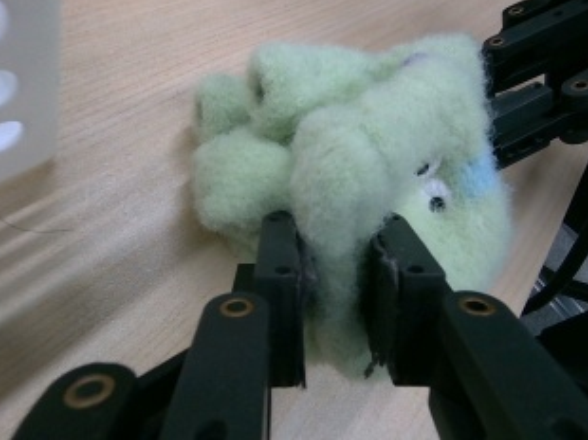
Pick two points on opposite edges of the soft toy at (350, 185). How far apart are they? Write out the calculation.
Actual size ~ 7.9 cm
Edges: (343, 47), (361, 373)
Size in pixels = sqrt((361 - 343)**2 + (373 - 47)**2) = 326 px
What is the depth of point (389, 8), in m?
0.214
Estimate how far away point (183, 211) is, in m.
0.116
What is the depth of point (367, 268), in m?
0.087
